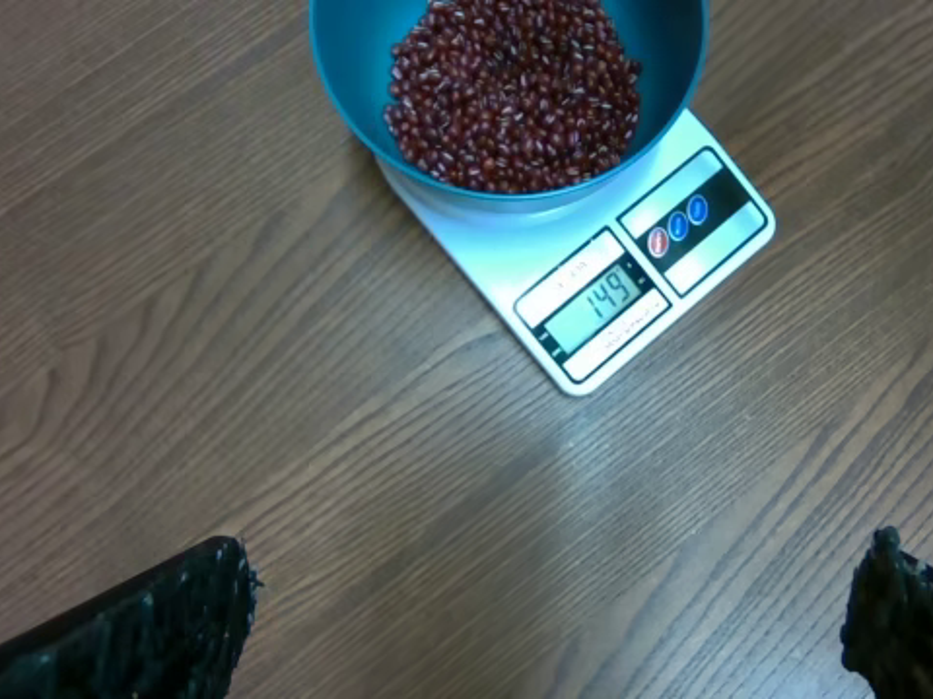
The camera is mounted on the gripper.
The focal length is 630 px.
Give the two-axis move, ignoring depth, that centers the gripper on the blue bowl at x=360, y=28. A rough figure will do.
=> left 9 centimetres, then up 8 centimetres
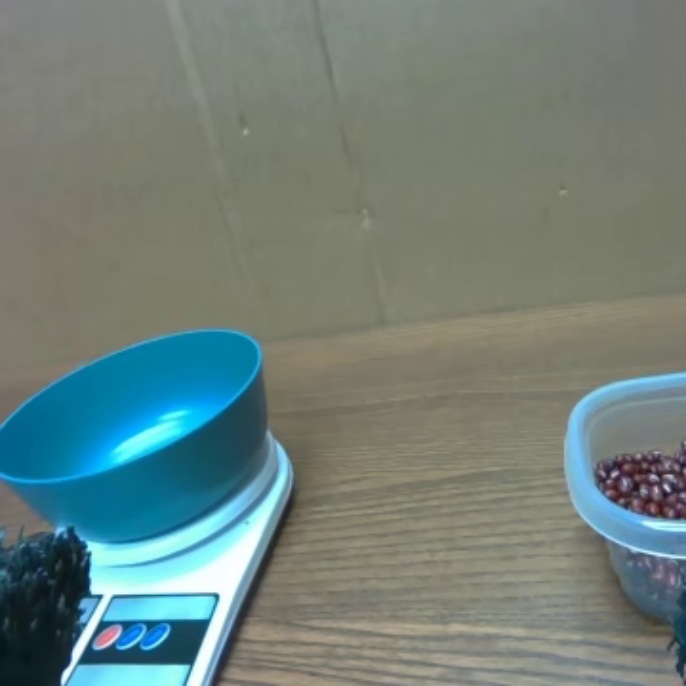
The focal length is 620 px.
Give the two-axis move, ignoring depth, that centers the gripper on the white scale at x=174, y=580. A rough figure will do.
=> left 12 centimetres, then down 19 centimetres
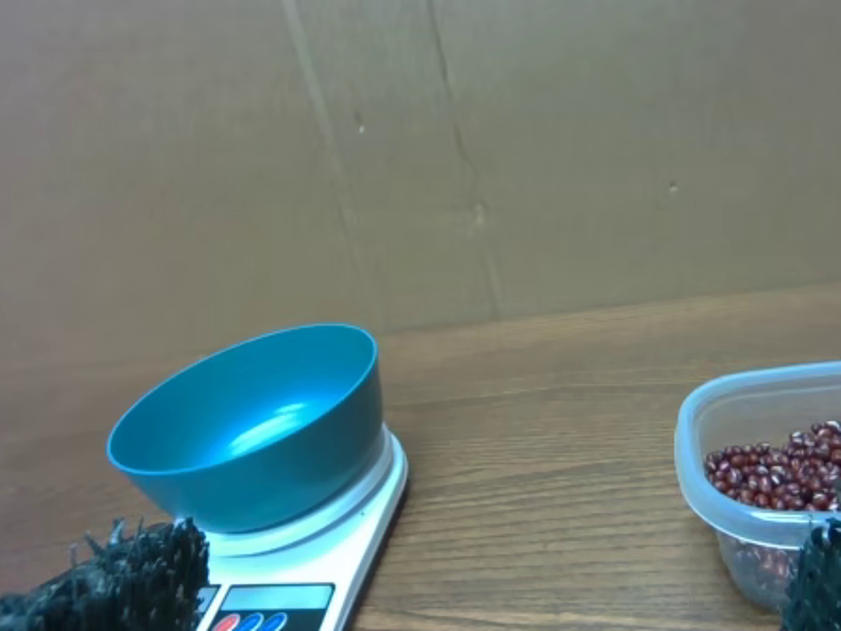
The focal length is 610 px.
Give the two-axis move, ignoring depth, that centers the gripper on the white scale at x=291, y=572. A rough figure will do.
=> left 12 centimetres, then down 19 centimetres
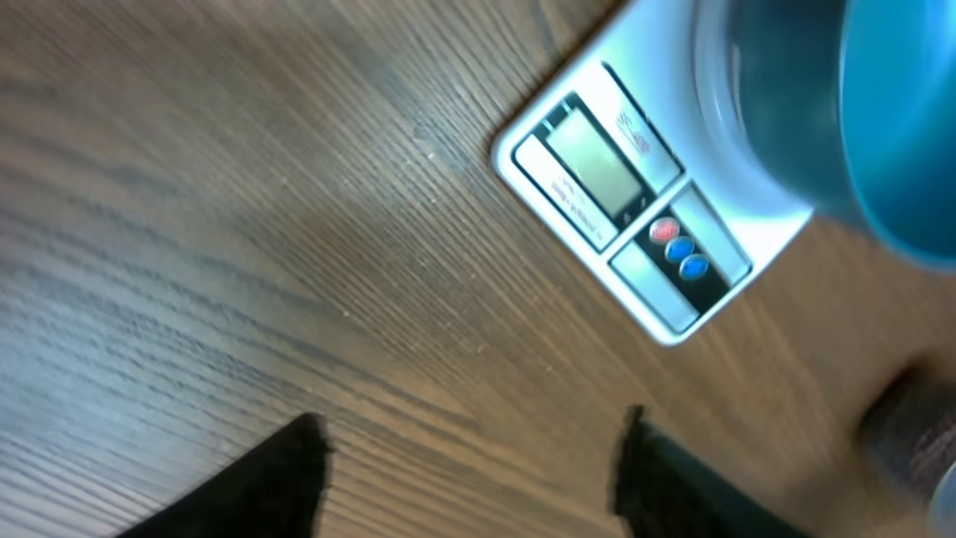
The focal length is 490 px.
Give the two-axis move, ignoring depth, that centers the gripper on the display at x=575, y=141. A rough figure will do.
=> right 4 centimetres, then up 3 centimetres
